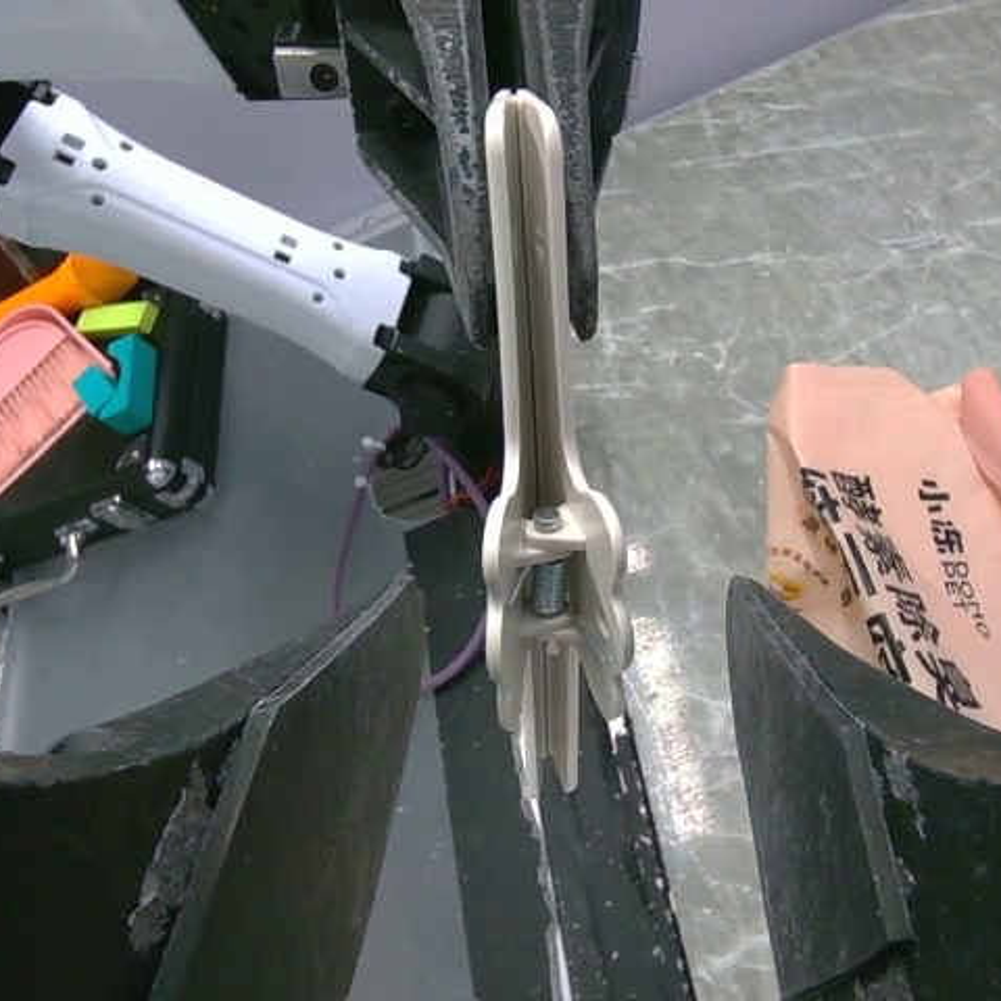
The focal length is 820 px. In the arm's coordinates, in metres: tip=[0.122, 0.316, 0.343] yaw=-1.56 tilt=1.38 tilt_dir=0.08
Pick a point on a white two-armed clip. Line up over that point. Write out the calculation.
White two-armed clip: pixel (555, 553)
Spot straight below the gripper: (806, 815)
Offset right in the image ≈ 0.005 m, ignoring height (the point only appears left of the landing spot because of the viewpoint)
Offset up in the image ≈ 0.000 m
Image right, in the arm's axes = (cos(yaw), sin(yaw)) = (cos(-1.56), sin(-1.56)) = (0.011, -1.000)
Image up, in the arm's axes = (-sin(yaw), cos(yaw)) = (1.000, 0.011)
Move = offset right × image right + offset up × image up = 0.005 × (0.011, -1.000) + 0.000 × (1.000, 0.011) = (0.000, -0.005) m
New position = tip + move = (0.122, 0.316) + (0.000, -0.005) = (0.122, 0.311) m
Distance to move = √(0.000² + (-0.005)²) = 0.005 m
Already lined up (within 0.02 m)? 0.005 < 0.02, so yes
